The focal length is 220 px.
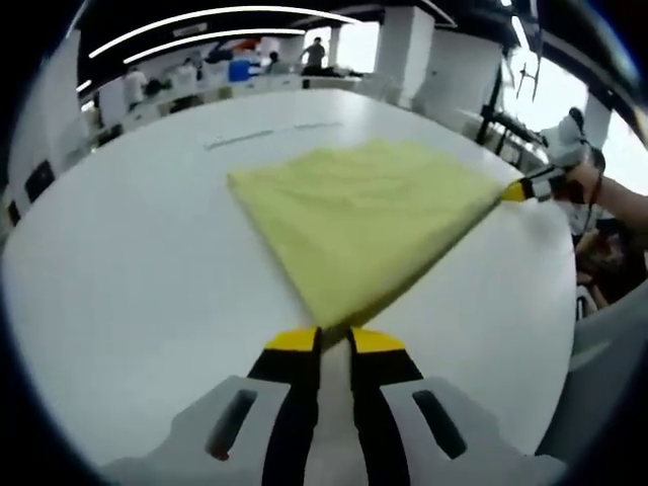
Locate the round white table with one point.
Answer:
(133, 274)

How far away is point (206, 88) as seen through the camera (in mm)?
1418

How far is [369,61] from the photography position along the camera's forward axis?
3735 mm

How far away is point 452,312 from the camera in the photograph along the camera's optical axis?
134mm

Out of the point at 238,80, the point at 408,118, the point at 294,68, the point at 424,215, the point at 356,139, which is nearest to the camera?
the point at 424,215

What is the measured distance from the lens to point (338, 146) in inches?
12.67

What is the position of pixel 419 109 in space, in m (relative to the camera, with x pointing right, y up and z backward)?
(1.413, 2.083, -2.829)

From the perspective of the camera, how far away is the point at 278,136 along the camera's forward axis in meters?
0.34

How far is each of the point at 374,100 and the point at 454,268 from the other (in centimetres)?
86.5

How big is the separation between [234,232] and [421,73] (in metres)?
4.77

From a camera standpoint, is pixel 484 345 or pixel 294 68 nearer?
pixel 484 345

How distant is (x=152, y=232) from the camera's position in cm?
15.9

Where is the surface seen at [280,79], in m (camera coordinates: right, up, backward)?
(-0.543, 1.681, -1.774)

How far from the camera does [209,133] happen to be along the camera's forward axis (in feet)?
1.17

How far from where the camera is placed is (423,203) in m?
0.22

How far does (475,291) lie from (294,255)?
15.2 centimetres

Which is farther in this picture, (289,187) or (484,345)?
(289,187)

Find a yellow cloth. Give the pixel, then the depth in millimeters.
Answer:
(365,218), 189 millimeters

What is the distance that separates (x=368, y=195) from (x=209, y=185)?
182 millimetres
